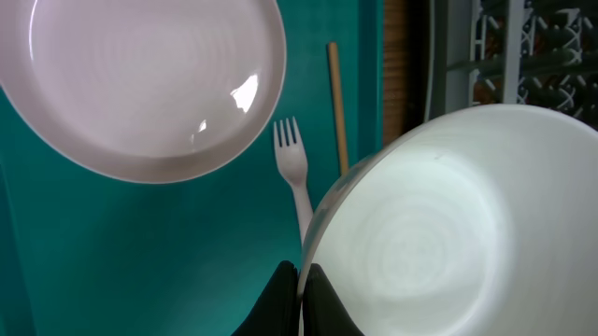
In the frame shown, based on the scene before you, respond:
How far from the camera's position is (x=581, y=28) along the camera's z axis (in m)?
0.27

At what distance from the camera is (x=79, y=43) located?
0.21m

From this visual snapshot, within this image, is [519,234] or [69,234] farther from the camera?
[69,234]

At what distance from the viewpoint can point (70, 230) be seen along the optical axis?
233 millimetres

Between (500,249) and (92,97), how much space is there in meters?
0.27

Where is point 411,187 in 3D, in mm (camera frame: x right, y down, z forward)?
(44, 7, 118)

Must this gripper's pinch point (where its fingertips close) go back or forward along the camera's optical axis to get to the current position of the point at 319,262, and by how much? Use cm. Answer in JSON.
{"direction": "forward", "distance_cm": 1.8}

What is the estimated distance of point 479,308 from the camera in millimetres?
130

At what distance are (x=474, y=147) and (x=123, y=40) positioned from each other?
233 mm

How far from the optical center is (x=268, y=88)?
0.761 feet

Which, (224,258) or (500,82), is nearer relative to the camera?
(500,82)

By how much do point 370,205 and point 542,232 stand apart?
0.219 feet

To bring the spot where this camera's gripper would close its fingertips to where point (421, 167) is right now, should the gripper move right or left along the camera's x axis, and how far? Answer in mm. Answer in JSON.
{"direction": "right", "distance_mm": 48}

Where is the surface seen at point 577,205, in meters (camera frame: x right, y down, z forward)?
(0.095, 0.013, 0.103)

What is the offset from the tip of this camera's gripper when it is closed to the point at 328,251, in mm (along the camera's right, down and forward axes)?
(12, -2, 20)

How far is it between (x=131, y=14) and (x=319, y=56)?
141 millimetres

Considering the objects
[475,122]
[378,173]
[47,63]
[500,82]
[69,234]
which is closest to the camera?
[475,122]

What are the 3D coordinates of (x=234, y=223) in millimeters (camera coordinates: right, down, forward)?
(-56, 46, 258)

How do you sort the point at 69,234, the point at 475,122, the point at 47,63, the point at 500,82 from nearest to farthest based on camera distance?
the point at 475,122
the point at 500,82
the point at 47,63
the point at 69,234

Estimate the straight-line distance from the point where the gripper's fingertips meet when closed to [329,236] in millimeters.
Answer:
24

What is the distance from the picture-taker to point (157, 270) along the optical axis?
25.3 cm

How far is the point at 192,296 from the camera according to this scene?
10.34 inches

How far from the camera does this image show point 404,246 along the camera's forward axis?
0.12m

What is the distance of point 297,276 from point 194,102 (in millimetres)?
185

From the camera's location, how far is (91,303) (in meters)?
0.25

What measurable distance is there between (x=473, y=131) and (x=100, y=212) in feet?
0.84

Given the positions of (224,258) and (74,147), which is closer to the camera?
(74,147)
